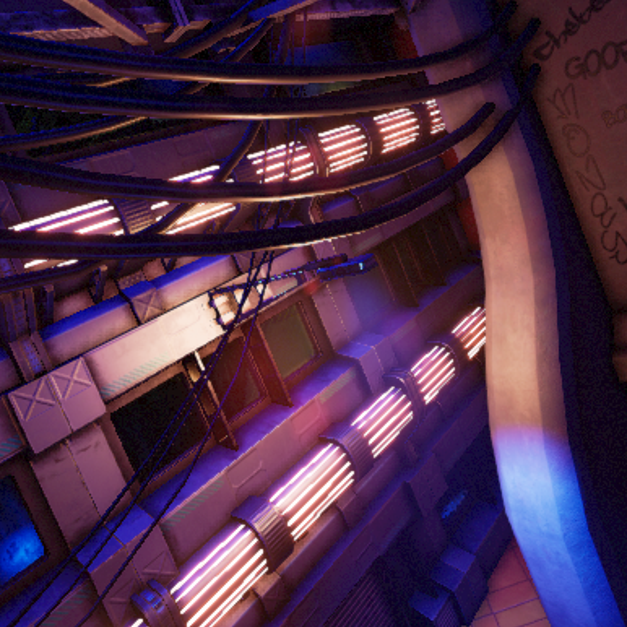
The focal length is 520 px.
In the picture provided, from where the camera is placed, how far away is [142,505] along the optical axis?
24.4 ft

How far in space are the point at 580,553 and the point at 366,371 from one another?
12.9ft

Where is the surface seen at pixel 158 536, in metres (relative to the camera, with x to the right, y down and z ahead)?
(-1.93, 2.68, 6.96)

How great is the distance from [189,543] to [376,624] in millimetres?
4588

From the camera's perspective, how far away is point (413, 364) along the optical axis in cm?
1029

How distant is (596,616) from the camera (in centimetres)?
767

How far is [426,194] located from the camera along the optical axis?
19.1ft

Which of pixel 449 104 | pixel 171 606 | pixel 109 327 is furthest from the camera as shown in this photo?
pixel 449 104

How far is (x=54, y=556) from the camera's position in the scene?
6.81 metres

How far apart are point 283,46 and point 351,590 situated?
8.85 meters

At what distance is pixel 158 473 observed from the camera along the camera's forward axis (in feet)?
25.6

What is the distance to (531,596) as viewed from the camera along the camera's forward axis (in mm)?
10685

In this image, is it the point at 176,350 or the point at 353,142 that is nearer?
the point at 176,350

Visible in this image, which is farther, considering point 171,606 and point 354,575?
point 354,575

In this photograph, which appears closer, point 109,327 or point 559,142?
point 109,327

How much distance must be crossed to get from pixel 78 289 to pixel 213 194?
3.61 metres

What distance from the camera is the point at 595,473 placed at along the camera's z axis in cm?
824

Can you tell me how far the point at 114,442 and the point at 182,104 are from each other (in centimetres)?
518

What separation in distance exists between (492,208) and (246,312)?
4218mm

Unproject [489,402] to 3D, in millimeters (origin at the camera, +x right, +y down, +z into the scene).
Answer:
(2656, 1255, 8194)

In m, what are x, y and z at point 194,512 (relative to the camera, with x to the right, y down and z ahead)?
(-1.60, 2.56, 7.43)

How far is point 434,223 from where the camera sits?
12.8 metres

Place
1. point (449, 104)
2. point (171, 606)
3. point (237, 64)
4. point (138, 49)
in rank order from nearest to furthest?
point (237, 64) < point (138, 49) < point (171, 606) < point (449, 104)
